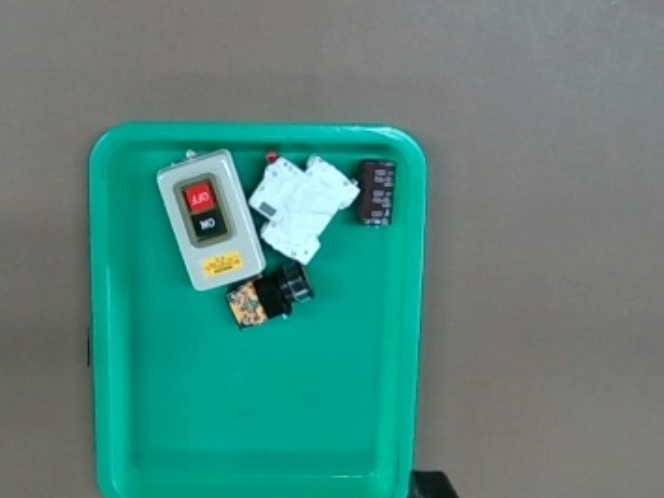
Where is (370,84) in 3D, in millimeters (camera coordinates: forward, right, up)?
(574, 29, 130)

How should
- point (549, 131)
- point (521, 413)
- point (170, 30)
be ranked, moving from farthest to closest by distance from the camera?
point (521, 413) > point (549, 131) > point (170, 30)

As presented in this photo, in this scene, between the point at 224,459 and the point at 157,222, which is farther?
the point at 224,459

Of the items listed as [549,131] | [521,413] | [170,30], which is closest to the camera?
[170,30]

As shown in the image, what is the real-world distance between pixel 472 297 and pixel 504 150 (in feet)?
0.407

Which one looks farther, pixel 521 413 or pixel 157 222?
pixel 521 413

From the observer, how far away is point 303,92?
57.0cm

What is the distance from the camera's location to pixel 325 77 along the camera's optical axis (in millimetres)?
569

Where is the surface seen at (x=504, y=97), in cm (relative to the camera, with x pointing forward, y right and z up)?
(58.7, 13.5, 12.0)

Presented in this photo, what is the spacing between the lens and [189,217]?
533 millimetres

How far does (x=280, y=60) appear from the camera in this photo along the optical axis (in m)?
0.563

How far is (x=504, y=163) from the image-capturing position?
59.9cm

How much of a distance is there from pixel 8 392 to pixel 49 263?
0.122 metres

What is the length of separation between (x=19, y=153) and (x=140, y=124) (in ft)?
0.351

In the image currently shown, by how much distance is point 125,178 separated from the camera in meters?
0.563

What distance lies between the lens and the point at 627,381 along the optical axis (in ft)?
2.137

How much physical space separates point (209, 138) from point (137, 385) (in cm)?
22.1

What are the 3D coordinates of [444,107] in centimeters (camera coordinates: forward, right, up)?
(58.4, 8.8, 11.3)

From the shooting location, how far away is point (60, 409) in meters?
0.607

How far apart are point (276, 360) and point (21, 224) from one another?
24.2cm

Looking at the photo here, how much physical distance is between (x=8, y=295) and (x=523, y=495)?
1.568 ft

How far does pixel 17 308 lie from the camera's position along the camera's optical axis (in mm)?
585

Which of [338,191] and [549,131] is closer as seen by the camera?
[338,191]
